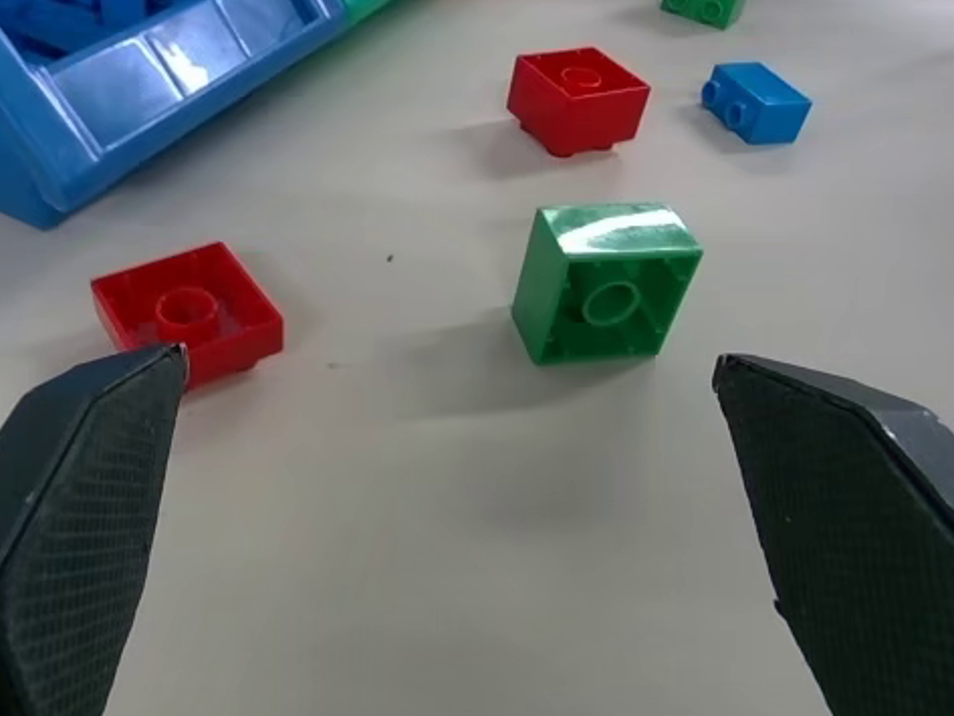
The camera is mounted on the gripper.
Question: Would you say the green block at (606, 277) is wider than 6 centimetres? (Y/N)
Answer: N

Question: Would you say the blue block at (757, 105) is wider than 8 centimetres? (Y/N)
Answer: N

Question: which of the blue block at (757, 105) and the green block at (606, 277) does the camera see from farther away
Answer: The blue block is further away.

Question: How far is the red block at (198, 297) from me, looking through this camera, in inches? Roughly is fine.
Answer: It's about 7 inches away.

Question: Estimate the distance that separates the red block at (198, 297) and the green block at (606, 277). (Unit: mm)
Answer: Roughly 88 millimetres.

